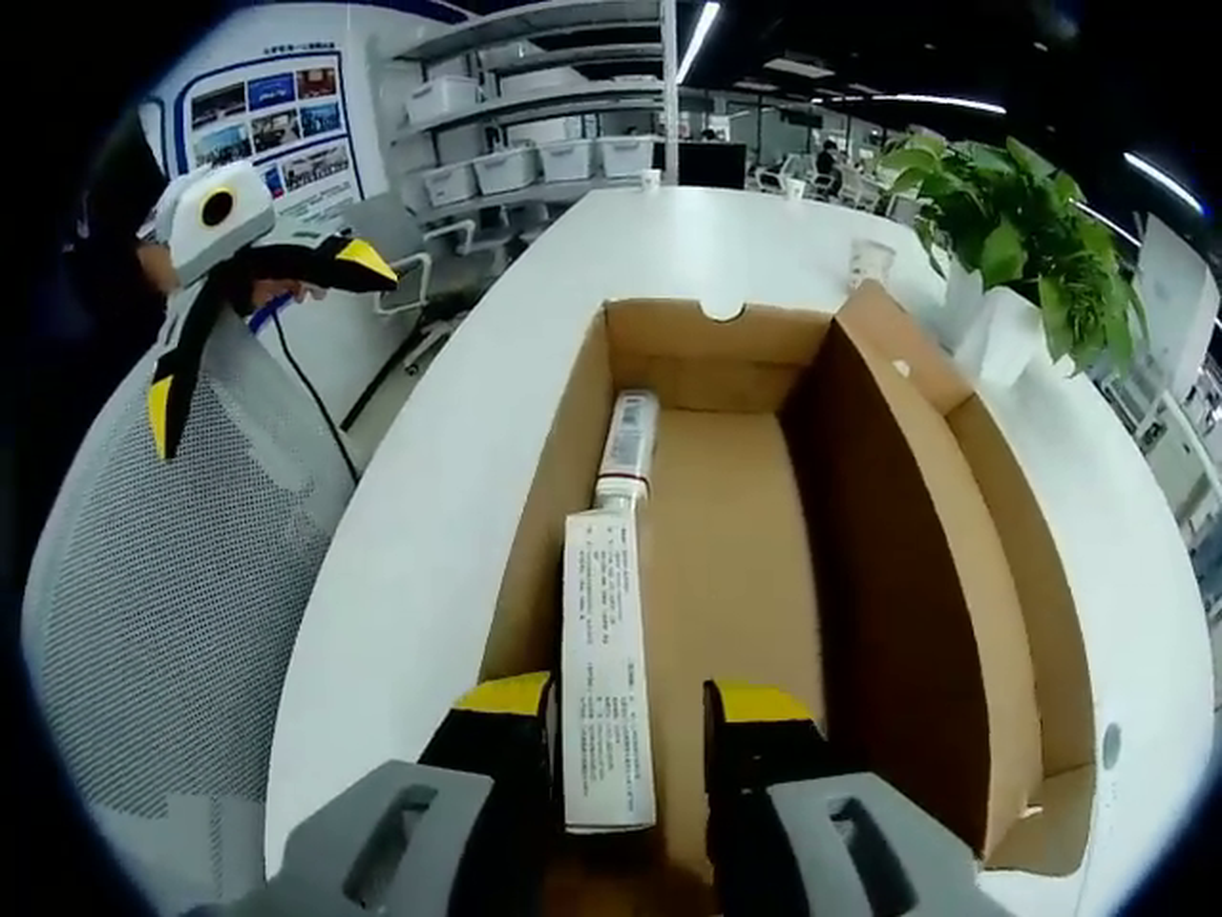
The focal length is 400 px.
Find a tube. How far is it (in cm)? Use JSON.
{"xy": [627, 440], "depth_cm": 23.6}
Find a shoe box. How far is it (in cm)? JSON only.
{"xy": [898, 554], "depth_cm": 14.6}
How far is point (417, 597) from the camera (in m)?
0.21
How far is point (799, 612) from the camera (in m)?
0.19
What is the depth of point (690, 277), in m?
0.47
